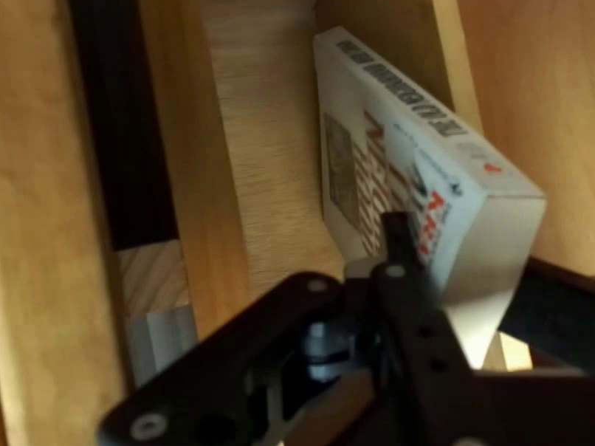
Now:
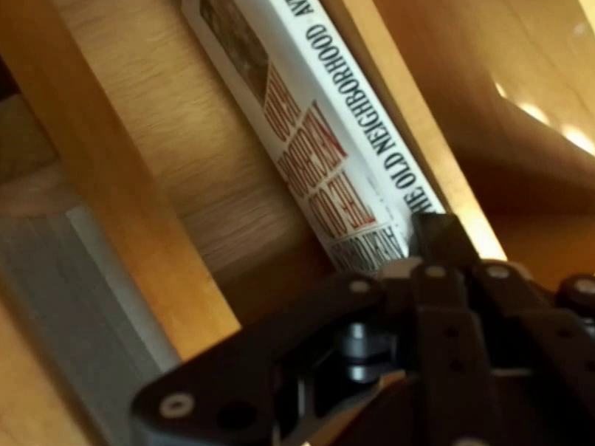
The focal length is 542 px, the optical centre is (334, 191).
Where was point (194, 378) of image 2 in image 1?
on the gripper
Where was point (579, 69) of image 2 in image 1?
out of view
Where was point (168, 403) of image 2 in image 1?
on the gripper
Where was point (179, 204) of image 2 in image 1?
hidden
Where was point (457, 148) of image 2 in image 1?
hidden
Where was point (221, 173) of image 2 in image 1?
hidden
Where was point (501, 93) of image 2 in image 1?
hidden
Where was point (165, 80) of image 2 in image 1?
[268, 188]
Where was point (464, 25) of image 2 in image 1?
[563, 234]
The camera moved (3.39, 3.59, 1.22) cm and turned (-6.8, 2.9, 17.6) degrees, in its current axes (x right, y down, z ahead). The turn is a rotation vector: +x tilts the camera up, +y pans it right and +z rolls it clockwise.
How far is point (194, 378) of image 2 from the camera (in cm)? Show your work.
Match in image 1: it moves with the camera, so can't triangulate
Depth ≈ 9.1 cm
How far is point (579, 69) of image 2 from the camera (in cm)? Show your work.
Match in image 1: out of view, so can't triangulate
Depth ≈ 21.4 cm
